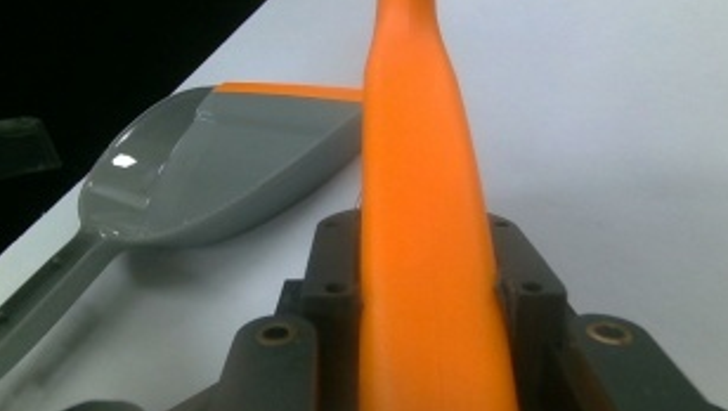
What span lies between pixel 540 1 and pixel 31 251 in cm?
36.4

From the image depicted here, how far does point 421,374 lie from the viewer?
70 millimetres

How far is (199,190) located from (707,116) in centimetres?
25.3

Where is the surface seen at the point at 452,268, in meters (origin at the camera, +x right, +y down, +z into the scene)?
(0.014, 0.010, 0.080)

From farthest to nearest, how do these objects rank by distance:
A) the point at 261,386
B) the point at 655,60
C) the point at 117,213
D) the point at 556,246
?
the point at 117,213, the point at 655,60, the point at 556,246, the point at 261,386

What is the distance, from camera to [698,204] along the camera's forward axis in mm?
164

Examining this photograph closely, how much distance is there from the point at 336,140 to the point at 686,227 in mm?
149

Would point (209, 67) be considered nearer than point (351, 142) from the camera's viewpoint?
No

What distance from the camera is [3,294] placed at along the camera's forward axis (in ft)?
1.09

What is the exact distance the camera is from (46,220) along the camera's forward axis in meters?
0.38

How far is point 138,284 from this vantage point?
27.2 cm

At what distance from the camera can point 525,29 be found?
0.27 meters

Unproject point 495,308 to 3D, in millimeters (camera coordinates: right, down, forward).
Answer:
(20, 16, 78)

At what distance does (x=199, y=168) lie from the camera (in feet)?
1.06

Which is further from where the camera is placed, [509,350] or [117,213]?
[117,213]

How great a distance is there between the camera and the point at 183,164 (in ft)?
1.10

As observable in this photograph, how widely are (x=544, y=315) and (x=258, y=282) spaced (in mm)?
175

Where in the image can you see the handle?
(417, 213)
